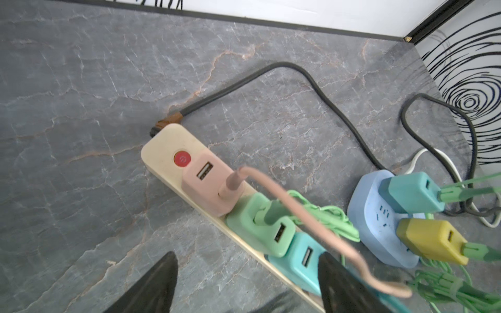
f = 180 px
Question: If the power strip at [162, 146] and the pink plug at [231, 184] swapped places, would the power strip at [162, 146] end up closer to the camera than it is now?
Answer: yes

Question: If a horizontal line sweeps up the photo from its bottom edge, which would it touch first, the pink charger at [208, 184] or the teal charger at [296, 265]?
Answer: the teal charger

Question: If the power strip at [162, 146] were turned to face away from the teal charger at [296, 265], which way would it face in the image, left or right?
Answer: left

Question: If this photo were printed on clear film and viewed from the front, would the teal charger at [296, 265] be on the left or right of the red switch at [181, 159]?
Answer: right

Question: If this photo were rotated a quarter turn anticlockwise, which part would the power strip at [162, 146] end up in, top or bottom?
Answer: bottom

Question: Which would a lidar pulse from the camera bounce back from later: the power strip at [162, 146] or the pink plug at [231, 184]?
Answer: the power strip

